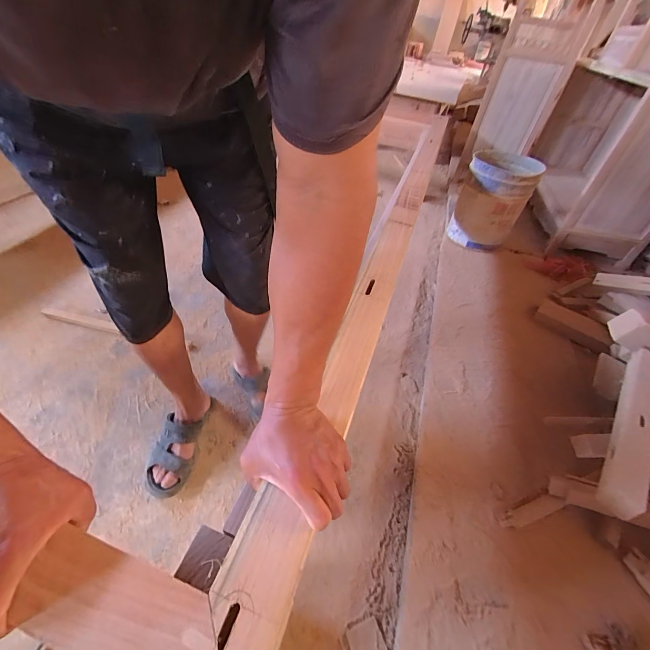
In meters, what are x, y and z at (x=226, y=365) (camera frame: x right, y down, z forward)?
(-0.314, 0.130, 1.007)

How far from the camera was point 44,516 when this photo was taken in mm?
286

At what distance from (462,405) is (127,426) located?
0.928 meters

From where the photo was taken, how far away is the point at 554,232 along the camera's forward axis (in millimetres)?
1686

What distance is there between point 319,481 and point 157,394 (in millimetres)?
757

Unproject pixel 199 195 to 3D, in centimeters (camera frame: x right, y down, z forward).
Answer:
(-20.7, -21.3, 51.8)

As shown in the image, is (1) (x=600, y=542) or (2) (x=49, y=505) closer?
(2) (x=49, y=505)

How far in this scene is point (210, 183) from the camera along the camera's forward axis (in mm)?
497

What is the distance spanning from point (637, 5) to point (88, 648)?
2558 millimetres

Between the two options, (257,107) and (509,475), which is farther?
(509,475)

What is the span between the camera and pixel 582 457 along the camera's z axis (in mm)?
703

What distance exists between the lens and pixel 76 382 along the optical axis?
3.059 ft

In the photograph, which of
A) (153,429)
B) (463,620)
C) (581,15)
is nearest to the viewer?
(463,620)

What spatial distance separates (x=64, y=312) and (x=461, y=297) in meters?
1.518

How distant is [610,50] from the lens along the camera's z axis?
4.725ft

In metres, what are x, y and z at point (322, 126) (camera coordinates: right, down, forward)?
(-0.002, -0.128, 0.202)

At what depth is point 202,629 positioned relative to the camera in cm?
26.1

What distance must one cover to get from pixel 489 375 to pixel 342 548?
0.661 m

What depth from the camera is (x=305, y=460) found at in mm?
327

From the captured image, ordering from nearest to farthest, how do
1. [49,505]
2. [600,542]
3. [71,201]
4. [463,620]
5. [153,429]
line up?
[49,505]
[71,201]
[463,620]
[600,542]
[153,429]

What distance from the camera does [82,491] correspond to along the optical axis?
318 mm

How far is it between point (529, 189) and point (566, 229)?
0.988ft

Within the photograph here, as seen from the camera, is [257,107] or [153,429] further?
[153,429]
